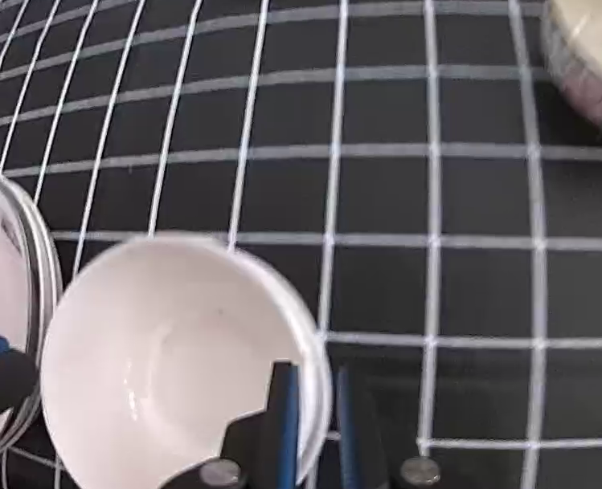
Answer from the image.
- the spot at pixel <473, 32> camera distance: 0.248 m
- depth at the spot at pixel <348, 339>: 0.226 m
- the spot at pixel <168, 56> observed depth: 0.299 m
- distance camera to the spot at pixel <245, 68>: 0.280 m
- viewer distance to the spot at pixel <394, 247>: 0.231 m
